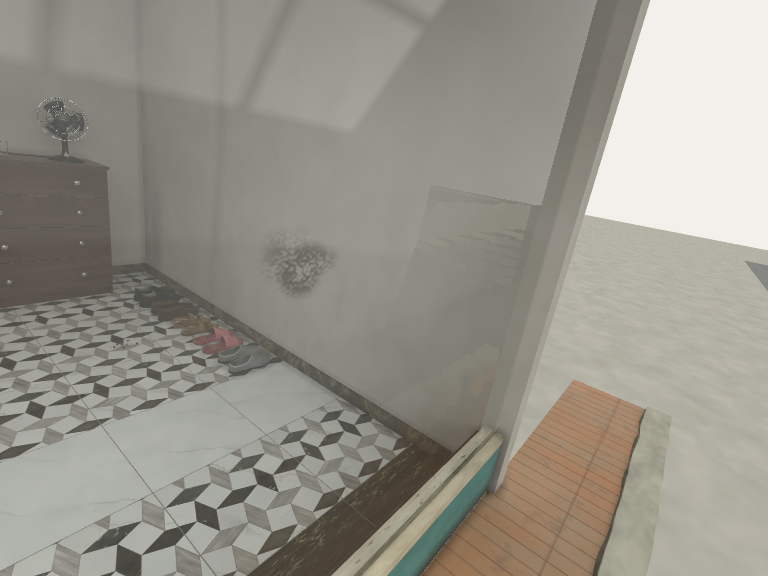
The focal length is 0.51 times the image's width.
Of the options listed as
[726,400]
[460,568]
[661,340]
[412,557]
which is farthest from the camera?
[661,340]

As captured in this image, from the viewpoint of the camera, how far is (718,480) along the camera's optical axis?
717.3 centimetres

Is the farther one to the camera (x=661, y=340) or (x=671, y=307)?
(x=671, y=307)

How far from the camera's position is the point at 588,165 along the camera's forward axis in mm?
1332

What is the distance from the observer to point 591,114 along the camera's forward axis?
1305mm

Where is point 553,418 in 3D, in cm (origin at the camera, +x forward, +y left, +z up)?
(238.8, -100.8, -77.6)

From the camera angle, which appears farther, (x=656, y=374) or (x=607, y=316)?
(x=607, y=316)

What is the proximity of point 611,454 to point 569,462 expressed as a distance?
30.1 cm

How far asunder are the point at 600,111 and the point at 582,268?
25981 mm

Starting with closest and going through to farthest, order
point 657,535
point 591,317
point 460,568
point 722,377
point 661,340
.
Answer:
point 460,568 < point 657,535 < point 722,377 < point 661,340 < point 591,317

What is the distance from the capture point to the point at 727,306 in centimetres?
2077.1

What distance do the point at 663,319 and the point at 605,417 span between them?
1737.8cm

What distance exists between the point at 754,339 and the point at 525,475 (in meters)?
19.799

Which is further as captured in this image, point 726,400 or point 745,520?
point 726,400

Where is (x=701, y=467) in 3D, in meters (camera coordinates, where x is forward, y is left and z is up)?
(7.458, -5.896, -3.334)

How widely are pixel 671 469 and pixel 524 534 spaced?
770.6cm

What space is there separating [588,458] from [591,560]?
653 mm

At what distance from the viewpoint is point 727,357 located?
13392 millimetres

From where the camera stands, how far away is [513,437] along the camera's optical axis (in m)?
1.699

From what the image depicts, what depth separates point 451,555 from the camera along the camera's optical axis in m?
1.439

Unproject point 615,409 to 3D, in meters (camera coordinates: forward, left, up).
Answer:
(2.602, -1.500, -0.787)

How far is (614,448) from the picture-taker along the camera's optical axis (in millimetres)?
2199

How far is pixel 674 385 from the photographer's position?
1067.0 centimetres
